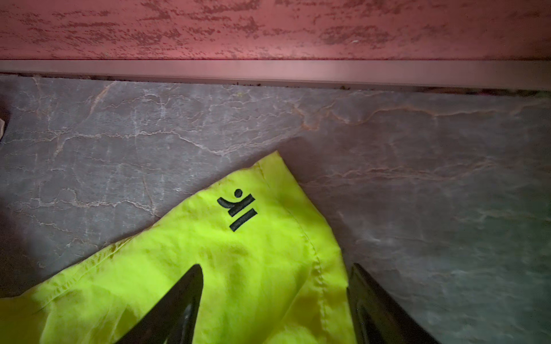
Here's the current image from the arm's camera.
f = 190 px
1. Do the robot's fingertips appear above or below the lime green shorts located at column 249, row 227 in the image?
The robot's fingertips appear below the lime green shorts located at column 249, row 227 in the image.
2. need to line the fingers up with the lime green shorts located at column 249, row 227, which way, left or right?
Confirmed: left.
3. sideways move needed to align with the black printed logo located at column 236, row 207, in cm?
Estimate: 2.6 cm to the left.
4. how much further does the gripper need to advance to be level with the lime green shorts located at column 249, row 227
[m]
Something like 0.054 m.
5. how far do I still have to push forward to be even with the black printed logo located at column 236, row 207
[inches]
2.4 in or so.
